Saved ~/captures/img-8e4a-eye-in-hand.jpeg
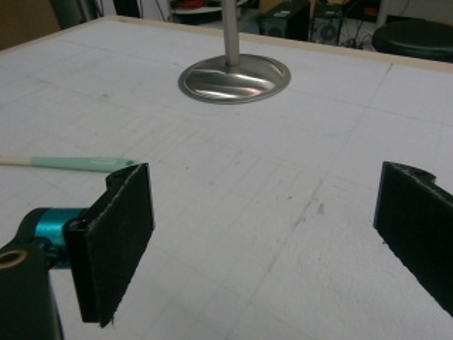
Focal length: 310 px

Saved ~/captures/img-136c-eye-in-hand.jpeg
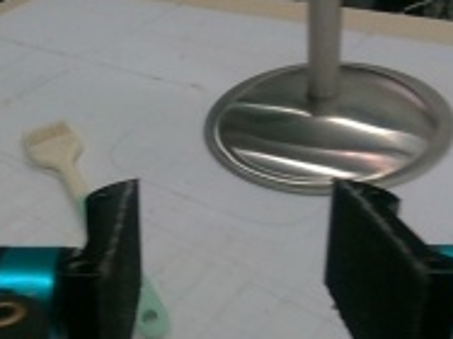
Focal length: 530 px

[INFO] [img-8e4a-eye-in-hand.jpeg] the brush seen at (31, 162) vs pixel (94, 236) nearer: pixel (94, 236)
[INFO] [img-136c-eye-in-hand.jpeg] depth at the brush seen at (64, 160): 323 millimeters
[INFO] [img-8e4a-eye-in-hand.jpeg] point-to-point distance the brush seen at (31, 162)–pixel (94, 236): 279 millimeters
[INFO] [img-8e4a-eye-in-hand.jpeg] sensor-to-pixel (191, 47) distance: 510 millimeters
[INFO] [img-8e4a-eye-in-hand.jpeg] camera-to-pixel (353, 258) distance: 195 millimeters
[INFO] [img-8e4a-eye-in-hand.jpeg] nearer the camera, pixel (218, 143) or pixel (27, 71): pixel (218, 143)
